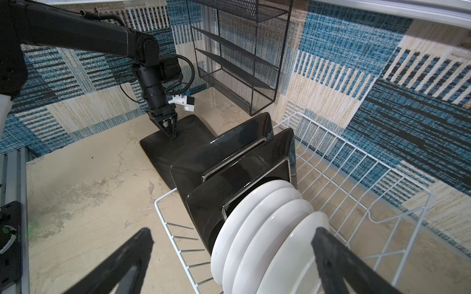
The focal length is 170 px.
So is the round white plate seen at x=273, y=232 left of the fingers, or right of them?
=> Easy: right.
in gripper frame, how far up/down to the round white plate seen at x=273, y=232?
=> The gripper should go 10.8 cm down.
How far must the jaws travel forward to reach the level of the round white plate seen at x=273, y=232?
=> The round white plate seen at x=273, y=232: 8.5 cm.
